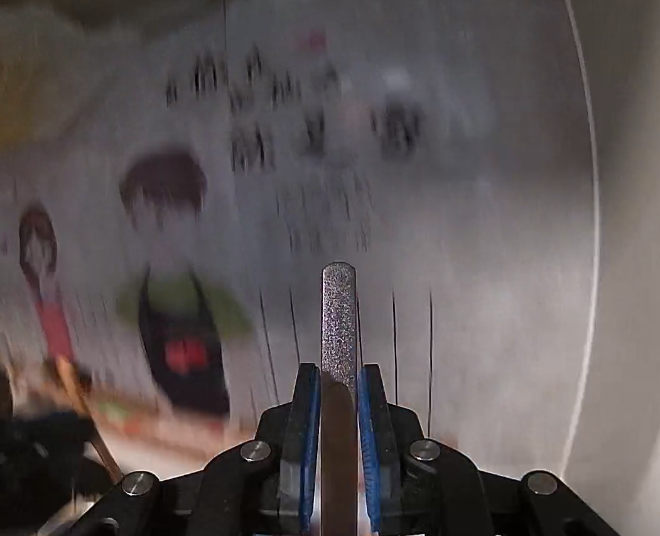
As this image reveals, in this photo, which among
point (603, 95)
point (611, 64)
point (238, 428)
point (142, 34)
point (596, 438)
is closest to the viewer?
point (611, 64)

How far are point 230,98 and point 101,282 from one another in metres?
0.379

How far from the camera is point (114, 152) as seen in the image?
499 millimetres

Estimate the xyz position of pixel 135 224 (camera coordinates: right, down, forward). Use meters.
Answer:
(-0.284, -0.065, 0.514)

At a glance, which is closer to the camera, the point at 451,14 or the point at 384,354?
the point at 451,14

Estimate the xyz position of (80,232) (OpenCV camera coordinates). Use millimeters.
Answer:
(-429, -63, 563)

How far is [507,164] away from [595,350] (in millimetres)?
221

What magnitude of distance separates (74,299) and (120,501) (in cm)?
70.4

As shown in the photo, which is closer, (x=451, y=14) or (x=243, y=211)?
(x=451, y=14)

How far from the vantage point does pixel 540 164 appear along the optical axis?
1.107 feet

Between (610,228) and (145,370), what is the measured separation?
2.222 feet

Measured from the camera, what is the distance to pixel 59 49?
1.231ft

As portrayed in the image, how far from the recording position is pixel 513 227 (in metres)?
0.360

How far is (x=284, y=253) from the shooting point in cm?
44.8

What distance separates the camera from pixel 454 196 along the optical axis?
0.374 metres

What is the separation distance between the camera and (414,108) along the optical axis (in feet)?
1.197

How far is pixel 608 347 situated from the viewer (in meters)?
0.297

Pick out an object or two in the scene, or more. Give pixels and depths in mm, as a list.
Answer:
- speckled-handled metal spoon (338, 415): 108 mm
